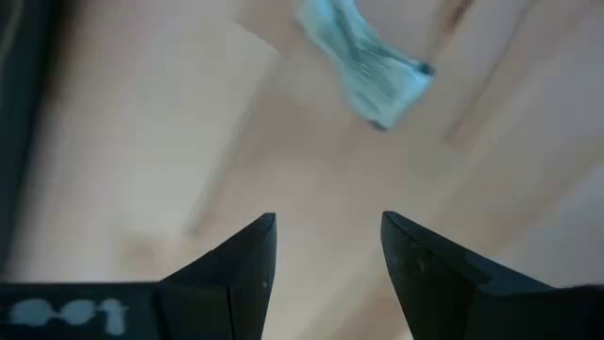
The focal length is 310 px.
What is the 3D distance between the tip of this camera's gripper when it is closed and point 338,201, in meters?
0.036

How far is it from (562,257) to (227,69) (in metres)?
0.167

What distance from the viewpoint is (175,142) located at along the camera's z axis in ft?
0.495

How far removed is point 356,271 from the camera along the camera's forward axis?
156 mm

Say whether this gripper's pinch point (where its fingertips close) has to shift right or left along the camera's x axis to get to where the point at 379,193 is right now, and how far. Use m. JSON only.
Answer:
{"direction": "right", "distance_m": 0.024}

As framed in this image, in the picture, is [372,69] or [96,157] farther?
[96,157]

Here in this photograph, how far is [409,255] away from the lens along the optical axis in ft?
0.276

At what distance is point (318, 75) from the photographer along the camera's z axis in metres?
0.126

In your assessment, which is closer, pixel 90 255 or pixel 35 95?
pixel 35 95

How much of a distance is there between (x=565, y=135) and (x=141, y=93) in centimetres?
18.2

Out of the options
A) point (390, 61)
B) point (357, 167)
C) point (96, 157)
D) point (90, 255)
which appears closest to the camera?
point (390, 61)

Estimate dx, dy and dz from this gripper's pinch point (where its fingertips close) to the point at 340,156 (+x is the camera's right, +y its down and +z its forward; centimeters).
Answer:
(0.6, -2.7, 2.7)

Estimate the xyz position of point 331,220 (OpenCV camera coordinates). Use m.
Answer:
(0.013, 0.023, 0.148)

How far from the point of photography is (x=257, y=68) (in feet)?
0.429

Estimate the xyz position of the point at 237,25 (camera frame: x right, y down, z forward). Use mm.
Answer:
(-28, -62, 126)

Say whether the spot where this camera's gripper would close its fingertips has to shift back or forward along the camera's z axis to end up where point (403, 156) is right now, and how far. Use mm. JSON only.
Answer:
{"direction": "forward", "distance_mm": 21}

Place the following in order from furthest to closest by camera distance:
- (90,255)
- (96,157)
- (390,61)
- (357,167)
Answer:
(90,255), (96,157), (357,167), (390,61)

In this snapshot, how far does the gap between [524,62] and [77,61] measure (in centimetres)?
19.4

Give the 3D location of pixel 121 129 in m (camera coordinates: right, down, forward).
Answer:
(-0.093, -0.022, 0.155)

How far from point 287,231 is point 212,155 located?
53 millimetres

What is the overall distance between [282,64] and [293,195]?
0.060 meters

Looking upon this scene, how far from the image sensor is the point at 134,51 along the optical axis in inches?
5.48

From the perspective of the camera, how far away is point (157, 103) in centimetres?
14.6

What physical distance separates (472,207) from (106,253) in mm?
207

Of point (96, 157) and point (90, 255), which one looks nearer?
point (96, 157)

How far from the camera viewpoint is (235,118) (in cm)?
14.0

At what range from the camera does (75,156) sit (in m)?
0.167
